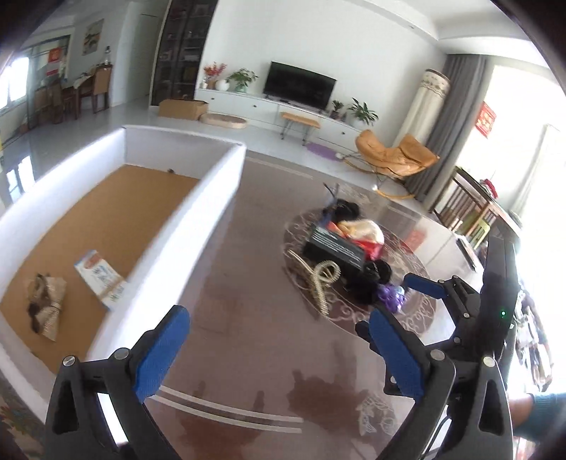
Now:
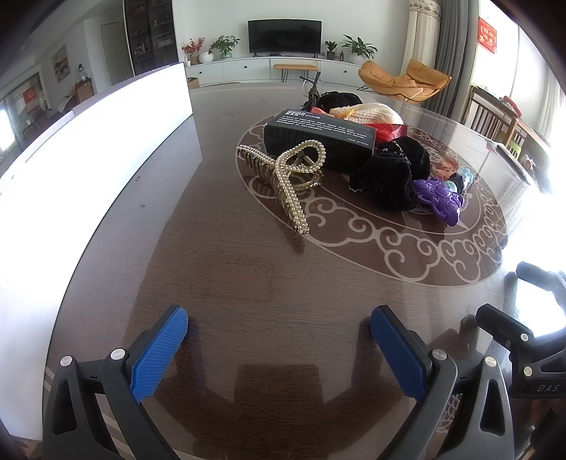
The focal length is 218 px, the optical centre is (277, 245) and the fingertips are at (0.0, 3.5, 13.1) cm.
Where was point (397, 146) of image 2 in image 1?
[374, 267]
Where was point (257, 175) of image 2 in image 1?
[296, 270]
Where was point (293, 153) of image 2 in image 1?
[322, 267]
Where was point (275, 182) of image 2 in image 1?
[311, 284]
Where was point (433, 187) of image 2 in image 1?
[388, 291]
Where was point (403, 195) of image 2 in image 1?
[371, 298]
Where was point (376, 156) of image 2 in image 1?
[362, 273]
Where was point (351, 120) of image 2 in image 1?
[352, 238]
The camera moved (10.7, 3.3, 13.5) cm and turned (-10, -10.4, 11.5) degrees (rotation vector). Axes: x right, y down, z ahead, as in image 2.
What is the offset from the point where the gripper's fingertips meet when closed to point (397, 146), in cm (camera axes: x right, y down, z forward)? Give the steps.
Same point in image 1: (374, 267)
Lens distortion: too large to triangulate
Estimated depth ~ 15.9 cm
Right of the camera ~ 10.7 cm
Down from the camera ~ -8.9 cm
From the fingertips = (right, down, depth) - fingertips = (10.7, -8.9, 15.9) - (0.0, 3.5, 13.1) = (10.7, -12.4, 2.8) cm
Between the fingers? no
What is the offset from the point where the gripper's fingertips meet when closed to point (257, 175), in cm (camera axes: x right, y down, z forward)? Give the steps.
Same point in image 1: (296, 270)
Lens distortion: small
Without the rotation = (296, 270) rotated by (10, 10.4, -11.5) degrees = (338, 224)
Disparity in x = 338 - 257 = 81 px
Pixels from centre = 338 - 277 = 61 px
Depth = (focal length * move right - pixels from centre * move ahead) / disparity = (218 * 10.7 - 61 * 13.5) / 81 = (2332.6 - 823.5) / 81 = 1509.1 / 81 = 18.6 cm
Right of the camera ~ -1.8 cm
Down from the camera ~ -6.2 cm
From the fingertips = (right, down, depth) - fingertips = (-1.8, -6.2, 18.6) - (0.0, 3.5, 13.1) = (-1.8, -9.7, 5.5) cm
Between the fingers? no
